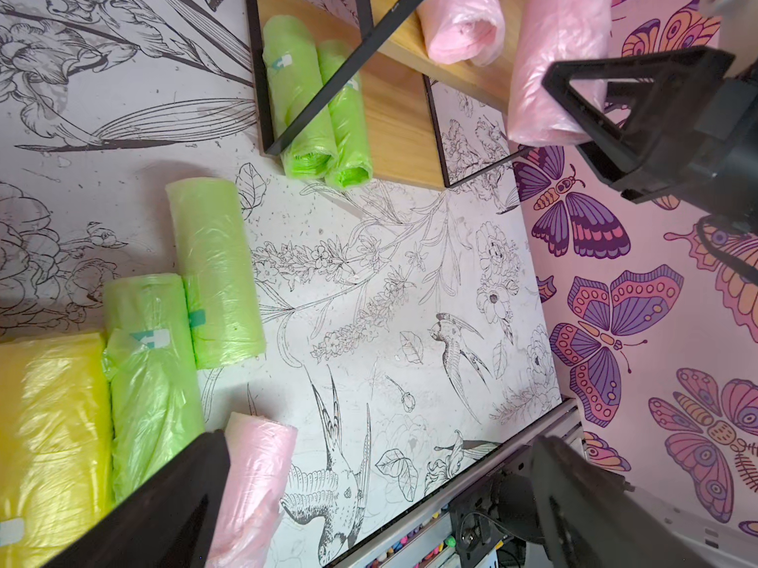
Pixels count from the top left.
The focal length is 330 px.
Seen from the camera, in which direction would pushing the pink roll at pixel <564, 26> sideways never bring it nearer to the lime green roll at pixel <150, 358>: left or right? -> right
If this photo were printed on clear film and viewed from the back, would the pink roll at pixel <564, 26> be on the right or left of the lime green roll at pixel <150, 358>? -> left
